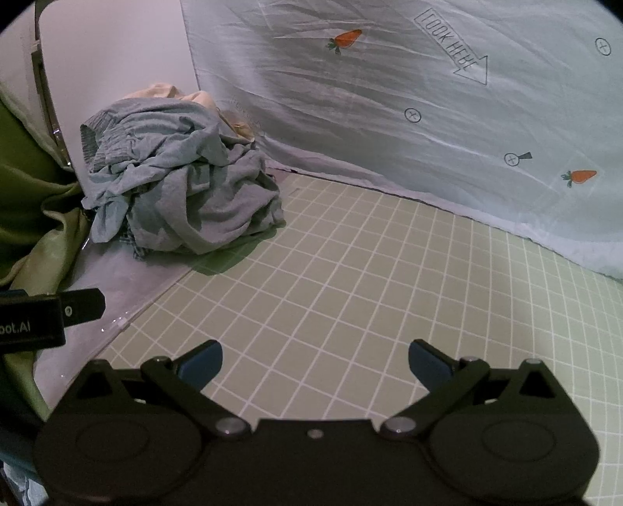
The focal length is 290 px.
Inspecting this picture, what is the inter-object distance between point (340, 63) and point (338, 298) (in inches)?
15.24

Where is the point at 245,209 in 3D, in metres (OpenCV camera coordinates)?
(-0.109, -0.088, 0.413)

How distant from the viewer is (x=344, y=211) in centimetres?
50.9

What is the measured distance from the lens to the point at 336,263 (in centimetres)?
41.4

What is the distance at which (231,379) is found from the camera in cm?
28.8

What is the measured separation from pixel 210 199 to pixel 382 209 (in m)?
0.299

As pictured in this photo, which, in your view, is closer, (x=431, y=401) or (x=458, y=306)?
(x=431, y=401)

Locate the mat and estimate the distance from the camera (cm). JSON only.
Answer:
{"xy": [370, 273], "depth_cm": 39.8}

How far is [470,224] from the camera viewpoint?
19.09 inches

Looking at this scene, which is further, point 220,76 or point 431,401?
point 220,76

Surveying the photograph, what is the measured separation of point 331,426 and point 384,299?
0.321m

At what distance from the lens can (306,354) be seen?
312 millimetres

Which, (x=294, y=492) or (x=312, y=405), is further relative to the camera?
(x=312, y=405)

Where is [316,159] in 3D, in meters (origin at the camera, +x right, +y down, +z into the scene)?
(-0.005, -0.233, 0.586)

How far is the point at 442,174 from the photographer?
470 mm

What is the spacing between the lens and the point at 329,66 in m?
0.413

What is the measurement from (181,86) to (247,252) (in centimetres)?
48.8

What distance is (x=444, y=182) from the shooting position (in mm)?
481
